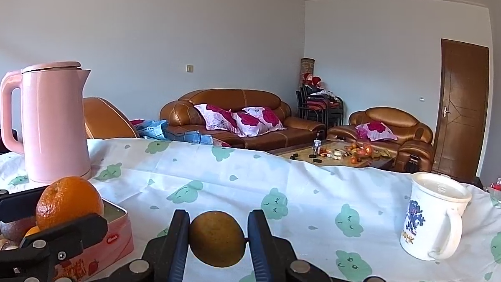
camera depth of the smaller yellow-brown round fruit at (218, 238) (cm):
10.8
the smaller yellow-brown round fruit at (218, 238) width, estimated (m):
0.025
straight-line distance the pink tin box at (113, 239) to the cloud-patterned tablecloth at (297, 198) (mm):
278
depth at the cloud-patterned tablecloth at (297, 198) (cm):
38.8
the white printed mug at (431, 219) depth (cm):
22.0
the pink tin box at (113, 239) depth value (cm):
24.0
